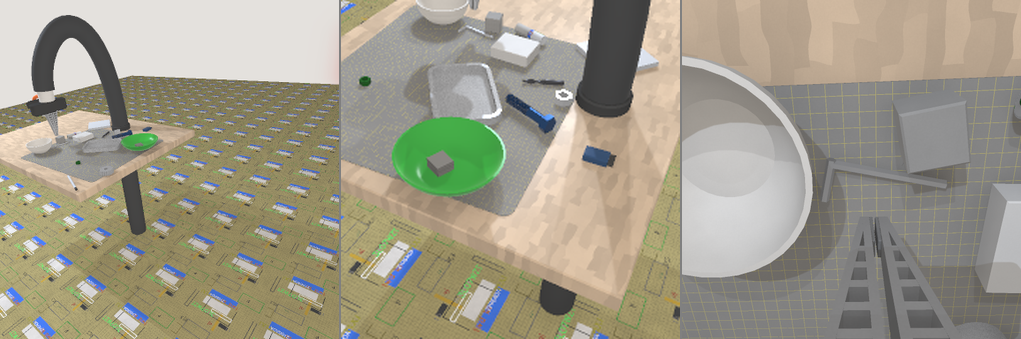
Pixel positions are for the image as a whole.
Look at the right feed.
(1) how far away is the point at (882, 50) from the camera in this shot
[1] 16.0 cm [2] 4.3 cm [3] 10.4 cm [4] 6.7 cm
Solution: [1]
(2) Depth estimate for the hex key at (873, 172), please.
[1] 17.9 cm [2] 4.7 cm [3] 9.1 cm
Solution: [1]
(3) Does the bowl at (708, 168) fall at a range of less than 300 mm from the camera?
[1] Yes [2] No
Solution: [1]
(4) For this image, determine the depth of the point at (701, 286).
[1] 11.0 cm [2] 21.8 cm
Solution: [2]
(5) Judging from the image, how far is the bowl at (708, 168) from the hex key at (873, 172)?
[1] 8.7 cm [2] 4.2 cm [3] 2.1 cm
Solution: [1]
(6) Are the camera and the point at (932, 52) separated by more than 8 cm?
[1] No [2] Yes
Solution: [2]
